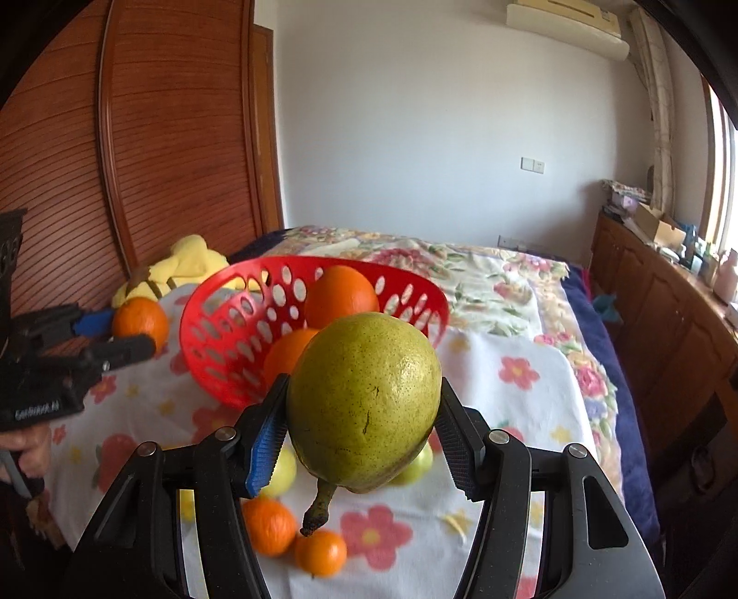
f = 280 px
(1) From where this photo was taken, how far away is the spot at (x=129, y=386)? No need to be exact.
Solution: 26 centimetres
(2) How far into the scene is the spot at (x=170, y=112), counting from the camera? No need to be exact.
Solution: 64 centimetres
(3) Does the spot at (x=481, y=260) appear closer to the camera than the spot at (x=274, y=192) in this picture? Write 1 for yes and 0 for no.
Solution: 1
(4) how about the spot at (x=178, y=103), is it farther than 30 centimetres from the camera
Write 1 for yes and 0 for no.
Solution: 1
(5) what depth is the spot at (x=448, y=413) at
No need to be exact.
Solution: 9 centimetres
(6) I want to know how far the spot at (x=143, y=181) is from the camera. No need to be exact.
Solution: 65 centimetres
